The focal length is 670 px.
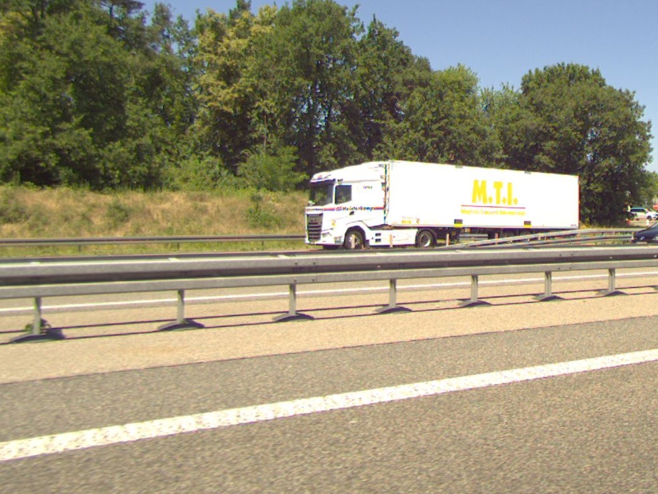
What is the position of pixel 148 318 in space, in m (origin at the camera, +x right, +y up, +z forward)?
(-2.03, -0.77, 8.21)

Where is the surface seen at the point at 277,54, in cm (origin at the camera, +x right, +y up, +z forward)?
(-344, 1274, 4638)

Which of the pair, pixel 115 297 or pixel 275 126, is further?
pixel 275 126

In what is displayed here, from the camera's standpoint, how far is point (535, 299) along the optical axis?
9.15m

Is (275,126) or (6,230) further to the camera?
(275,126)

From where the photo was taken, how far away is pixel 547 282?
11203 mm

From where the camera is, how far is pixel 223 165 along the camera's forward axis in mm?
52775

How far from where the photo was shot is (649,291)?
9.74 metres

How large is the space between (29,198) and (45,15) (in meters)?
14.1

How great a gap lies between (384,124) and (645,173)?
27.2 meters

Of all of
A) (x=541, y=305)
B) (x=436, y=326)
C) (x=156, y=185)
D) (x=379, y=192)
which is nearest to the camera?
(x=436, y=326)

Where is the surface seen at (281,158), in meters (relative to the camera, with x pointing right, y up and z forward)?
(-2.96, 5.44, 43.54)

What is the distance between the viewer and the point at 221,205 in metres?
38.6

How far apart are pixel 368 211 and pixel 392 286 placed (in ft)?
68.1

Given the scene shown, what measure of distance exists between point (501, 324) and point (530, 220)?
30.7 meters

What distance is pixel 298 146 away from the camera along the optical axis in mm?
49296

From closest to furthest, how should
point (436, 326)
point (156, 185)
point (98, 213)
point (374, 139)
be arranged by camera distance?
point (436, 326) < point (98, 213) < point (156, 185) < point (374, 139)

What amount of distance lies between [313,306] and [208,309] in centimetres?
131

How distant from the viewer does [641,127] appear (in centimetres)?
5789

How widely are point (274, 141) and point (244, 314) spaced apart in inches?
1838

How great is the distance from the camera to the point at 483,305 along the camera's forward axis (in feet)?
28.2

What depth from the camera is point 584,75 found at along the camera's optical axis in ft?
198

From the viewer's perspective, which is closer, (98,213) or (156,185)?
(98,213)
